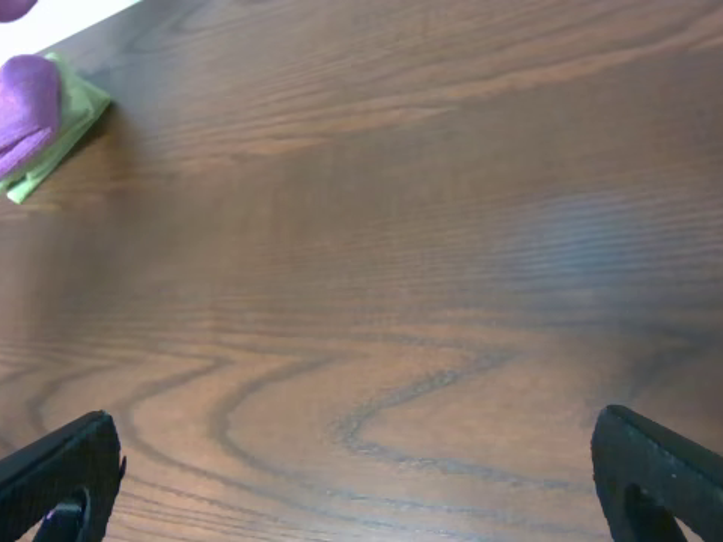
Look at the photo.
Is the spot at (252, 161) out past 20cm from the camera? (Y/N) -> Y
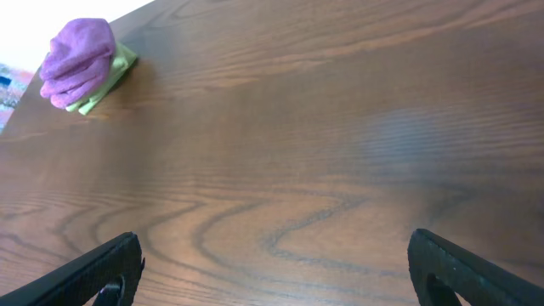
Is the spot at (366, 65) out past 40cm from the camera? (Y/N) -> N
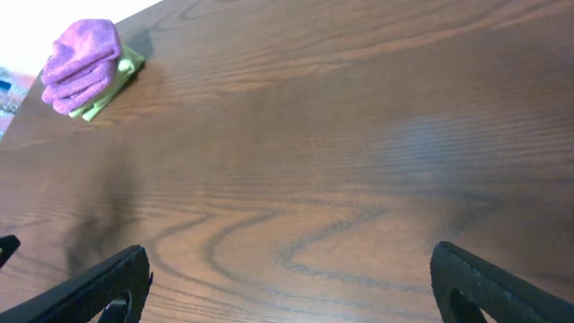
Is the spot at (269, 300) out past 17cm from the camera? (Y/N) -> Y
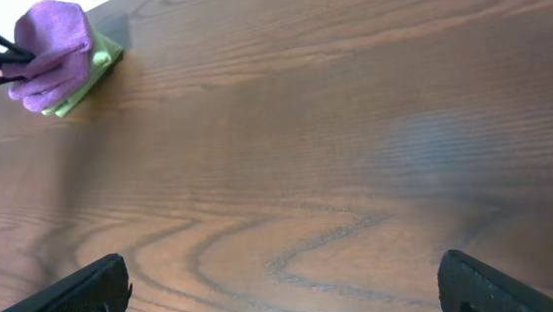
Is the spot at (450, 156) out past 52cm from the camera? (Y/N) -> N
